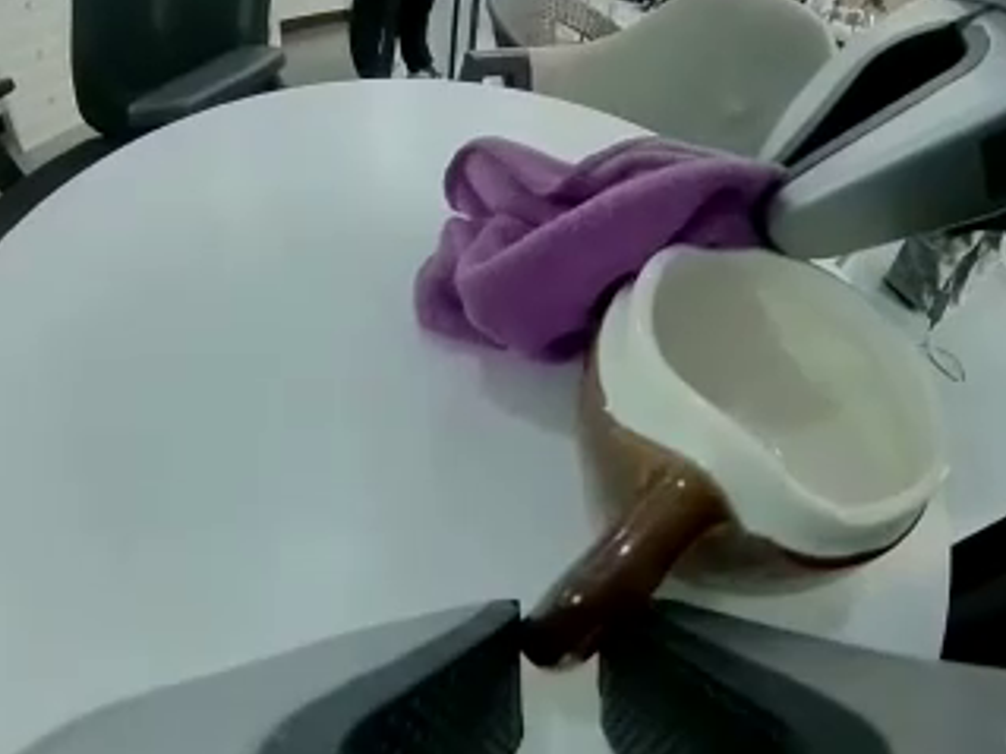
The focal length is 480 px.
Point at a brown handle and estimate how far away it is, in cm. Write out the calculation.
Pixel: (676, 509)
Opposite edges: (593, 544), (648, 596)
Span in pixels = √((648 - 593)² + (596 - 544)²) = 76 px
True span ≈ 1.6 cm
Depth = focal length × true span / span in pixels = 480 × 1.6 / 76 = 10.1 cm
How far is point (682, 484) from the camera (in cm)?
9.9
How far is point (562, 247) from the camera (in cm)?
13.2
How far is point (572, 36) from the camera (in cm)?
101.5
